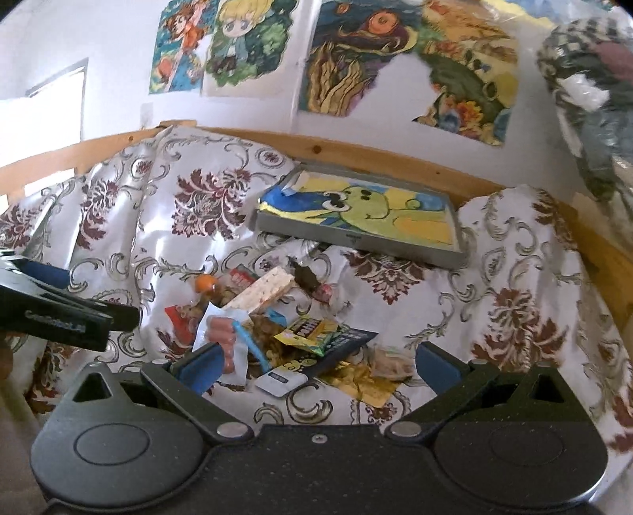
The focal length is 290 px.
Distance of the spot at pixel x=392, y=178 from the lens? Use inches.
25.3 in.
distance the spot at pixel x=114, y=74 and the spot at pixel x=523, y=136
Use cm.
136.8 cm.
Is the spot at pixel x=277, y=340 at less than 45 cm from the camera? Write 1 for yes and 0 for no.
1
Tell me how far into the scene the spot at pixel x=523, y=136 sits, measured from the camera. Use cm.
55.4 cm.
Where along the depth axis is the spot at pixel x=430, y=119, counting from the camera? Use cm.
61.3 cm.
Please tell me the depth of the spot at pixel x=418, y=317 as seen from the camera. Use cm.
40.9 cm.
